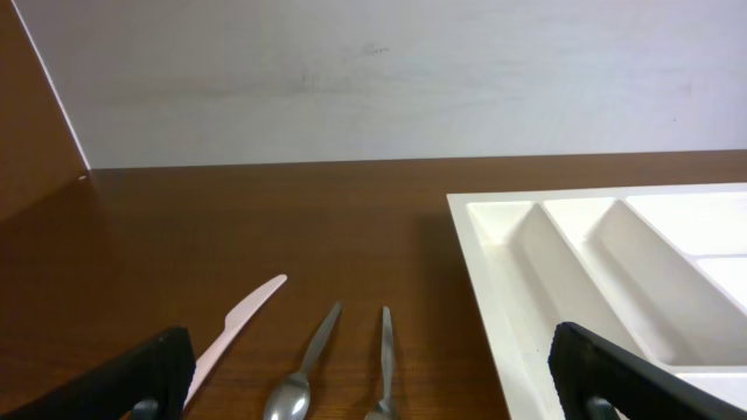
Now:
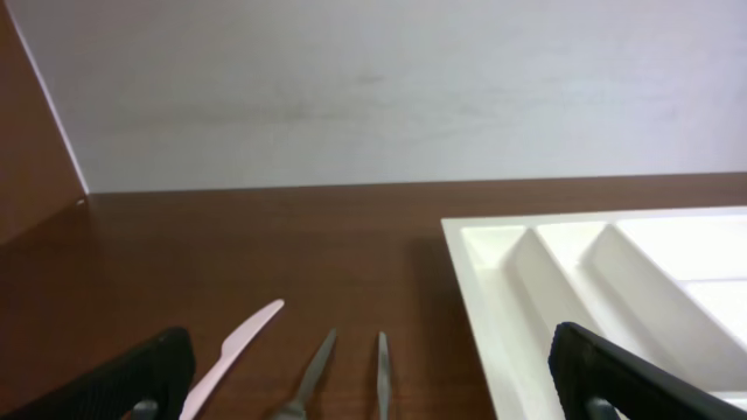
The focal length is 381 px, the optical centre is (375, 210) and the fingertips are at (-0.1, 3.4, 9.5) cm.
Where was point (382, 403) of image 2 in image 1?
[385, 375]
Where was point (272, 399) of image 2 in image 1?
[276, 371]
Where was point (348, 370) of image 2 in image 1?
[352, 343]
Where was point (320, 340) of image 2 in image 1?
[323, 313]
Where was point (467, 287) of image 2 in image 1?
[473, 263]
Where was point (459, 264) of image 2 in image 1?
[465, 239]
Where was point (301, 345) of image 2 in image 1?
[305, 319]
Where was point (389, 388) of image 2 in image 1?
[392, 361]
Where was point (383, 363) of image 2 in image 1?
[387, 337]
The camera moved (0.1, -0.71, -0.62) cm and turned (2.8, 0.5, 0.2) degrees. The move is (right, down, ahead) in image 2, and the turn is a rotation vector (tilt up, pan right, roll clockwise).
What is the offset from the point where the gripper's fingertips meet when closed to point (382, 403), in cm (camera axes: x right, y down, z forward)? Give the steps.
Match in image 1: (385, 375)
Lens distortion: small
Without the rotation = (385, 375) rotated by (-2.8, -0.5, -0.2) degrees = (382, 398)
Shift in y = 398 - 403 = -5 px, too small to triangulate
Estimated depth: about 27.9 cm
Right of the camera = (x - centre x) * depth / focal length = (382 - 375) * 27.9 / 381 = 0.5 cm
Down from the camera = (y - centre y) * depth / focal length = (403 - 210) * 27.9 / 381 = 14.1 cm
From the fingertips = (right, down, depth) - fingertips = (0.5, 14.1, 27.9) - (-0.1, 3.4, 9.5) = (0.6, 10.7, 18.4) cm
Between the fingers? no
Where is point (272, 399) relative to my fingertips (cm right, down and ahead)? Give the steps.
Match in image 1: (276, 371)
Lens distortion: small
Without the rotation = (276, 371) rotated by (-2.8, -0.5, -0.2) degrees = (271, 394)
Shift in y = 394 - 399 = -5 px, too small to triangulate
Estimated depth: about 28.6 cm
Right of the camera = (x - centre x) * depth / focal length = (272 - 375) * 28.6 / 381 = -7.7 cm
Down from the camera = (y - centre y) * depth / focal length = (399 - 210) * 28.6 / 381 = 14.2 cm
From the fingertips = (right, down, depth) - fingertips = (-7.7, 14.2, 28.6) - (-0.1, 3.4, 9.5) = (-7.6, 10.8, 19.1) cm
Between the fingers? no
